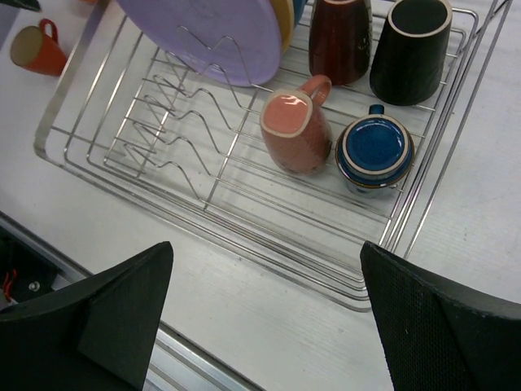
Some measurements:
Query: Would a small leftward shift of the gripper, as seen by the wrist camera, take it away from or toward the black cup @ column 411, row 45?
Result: away from
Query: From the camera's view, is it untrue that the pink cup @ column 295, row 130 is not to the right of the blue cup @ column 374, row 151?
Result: no
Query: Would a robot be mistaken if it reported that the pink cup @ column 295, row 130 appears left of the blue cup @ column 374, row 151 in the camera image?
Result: no
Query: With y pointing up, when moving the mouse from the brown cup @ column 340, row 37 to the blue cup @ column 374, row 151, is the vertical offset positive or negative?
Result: negative
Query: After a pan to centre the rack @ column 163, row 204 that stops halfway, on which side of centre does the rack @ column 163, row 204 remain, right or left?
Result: left
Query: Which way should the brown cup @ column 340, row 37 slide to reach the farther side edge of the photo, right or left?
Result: left
